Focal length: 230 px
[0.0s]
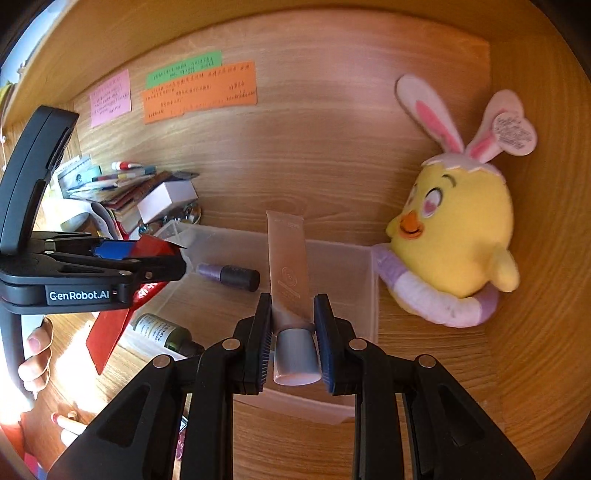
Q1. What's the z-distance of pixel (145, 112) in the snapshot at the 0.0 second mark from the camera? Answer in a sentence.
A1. The scene depth at pixel (145, 112) in the snapshot at the 0.0 second mark is 27.7 cm.

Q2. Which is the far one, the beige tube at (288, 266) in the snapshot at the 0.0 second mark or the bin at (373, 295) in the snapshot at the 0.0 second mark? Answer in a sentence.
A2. Checking the beige tube at (288, 266) in the snapshot at the 0.0 second mark against the bin at (373, 295) in the snapshot at the 0.0 second mark, the farther from the camera turns out to be the bin.

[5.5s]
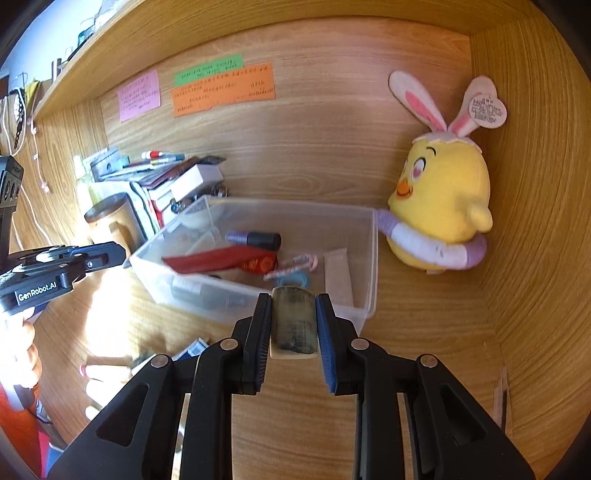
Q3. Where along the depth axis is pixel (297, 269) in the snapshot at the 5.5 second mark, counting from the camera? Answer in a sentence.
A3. The picture puts pixel (297, 269) in the snapshot at the 5.5 second mark at a depth of 26.4 cm.

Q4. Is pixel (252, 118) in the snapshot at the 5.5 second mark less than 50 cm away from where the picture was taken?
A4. yes

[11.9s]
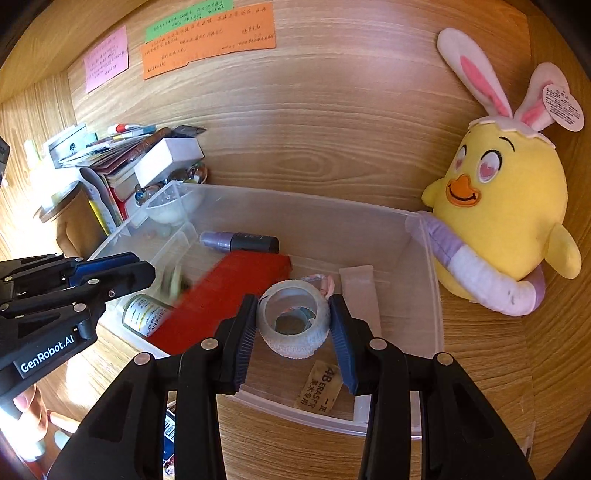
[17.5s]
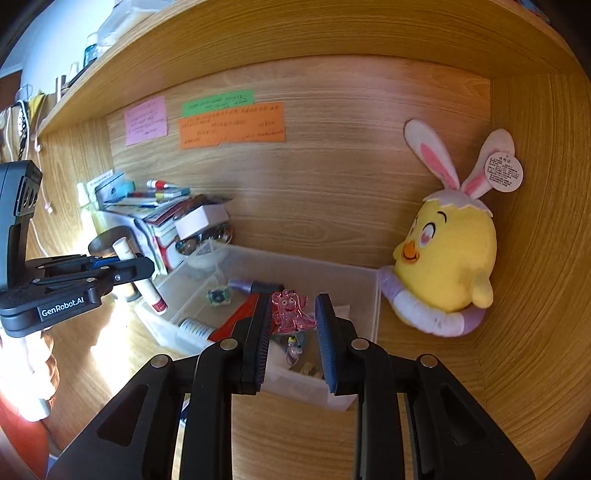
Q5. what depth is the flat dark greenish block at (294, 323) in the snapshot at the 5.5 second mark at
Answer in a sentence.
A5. In camera coordinates, the flat dark greenish block at (294, 323) in the snapshot at the 5.5 second mark has a depth of 10.7 cm.

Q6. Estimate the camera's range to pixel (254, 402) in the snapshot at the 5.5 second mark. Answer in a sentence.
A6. Pixel (254, 402) in the snapshot at the 5.5 second mark appears at a camera distance of 16.2 cm.

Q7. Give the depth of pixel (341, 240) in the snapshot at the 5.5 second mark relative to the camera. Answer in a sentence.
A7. In camera coordinates, pixel (341, 240) in the snapshot at the 5.5 second mark has a depth of 30.4 cm.

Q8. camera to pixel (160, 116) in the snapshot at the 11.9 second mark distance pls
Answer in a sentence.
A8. Pixel (160, 116) in the snapshot at the 11.9 second mark lies at roughly 26.1 cm from the camera.

